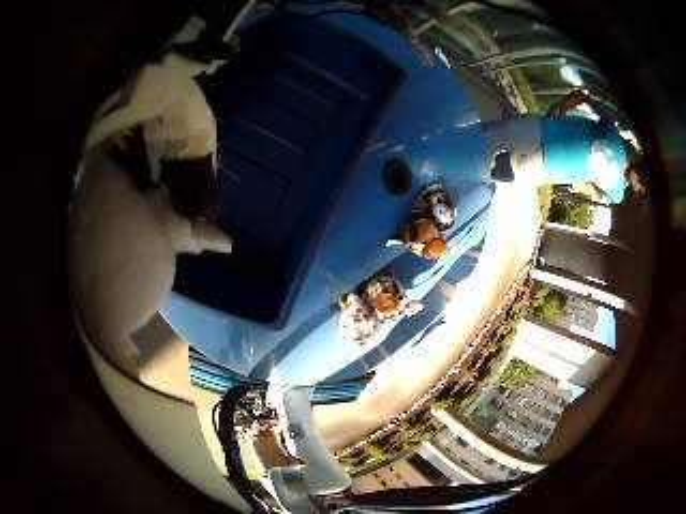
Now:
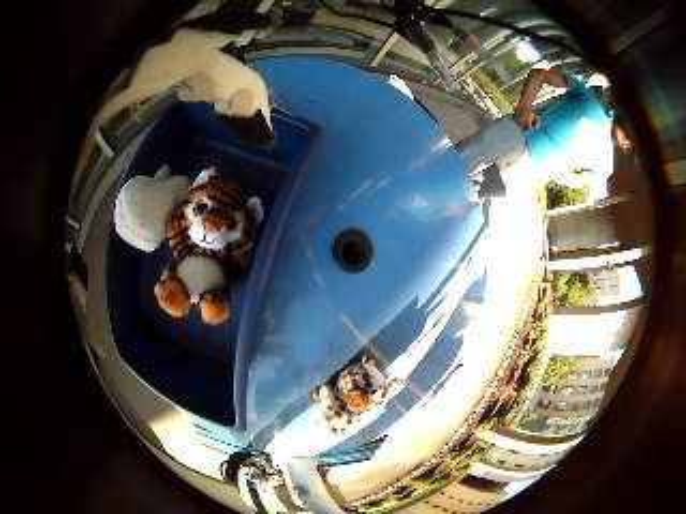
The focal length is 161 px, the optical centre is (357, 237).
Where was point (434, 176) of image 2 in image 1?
[462, 143]
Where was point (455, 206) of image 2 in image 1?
[471, 176]
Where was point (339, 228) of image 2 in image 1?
[393, 155]
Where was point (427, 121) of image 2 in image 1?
[465, 97]
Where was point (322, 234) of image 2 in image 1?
[380, 155]
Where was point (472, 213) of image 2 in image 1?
[482, 189]
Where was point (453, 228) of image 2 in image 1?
[465, 195]
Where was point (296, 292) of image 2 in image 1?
[350, 197]
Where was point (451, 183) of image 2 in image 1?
[473, 154]
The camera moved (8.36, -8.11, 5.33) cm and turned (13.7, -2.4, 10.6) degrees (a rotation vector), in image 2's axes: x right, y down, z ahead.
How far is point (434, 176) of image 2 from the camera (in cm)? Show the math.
Same point in image 1: (462, 143)
Lens distortion: too large to triangulate
Estimated depth ≈ 38.9 cm
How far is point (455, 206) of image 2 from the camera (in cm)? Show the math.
Same point in image 1: (471, 176)
Lens distortion: too large to triangulate
Estimated depth ≈ 41.7 cm
